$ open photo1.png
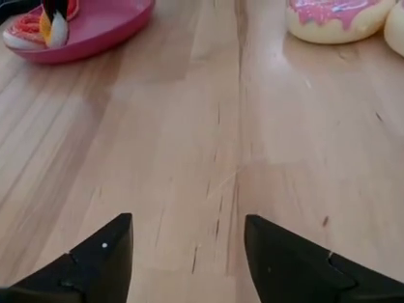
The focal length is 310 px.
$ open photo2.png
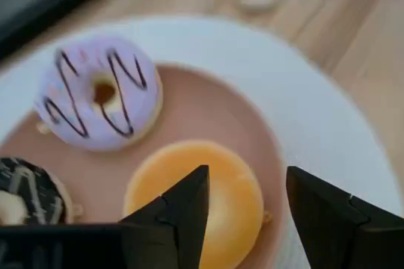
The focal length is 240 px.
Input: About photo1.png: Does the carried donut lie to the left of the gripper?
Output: Nope.
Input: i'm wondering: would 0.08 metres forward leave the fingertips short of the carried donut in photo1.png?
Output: Yep.
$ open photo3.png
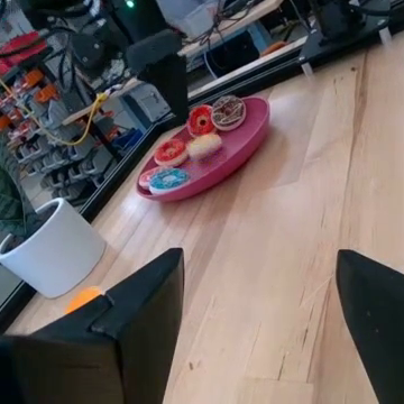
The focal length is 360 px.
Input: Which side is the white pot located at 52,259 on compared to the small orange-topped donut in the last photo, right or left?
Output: Left.
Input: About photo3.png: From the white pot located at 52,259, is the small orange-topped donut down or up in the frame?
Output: Up.
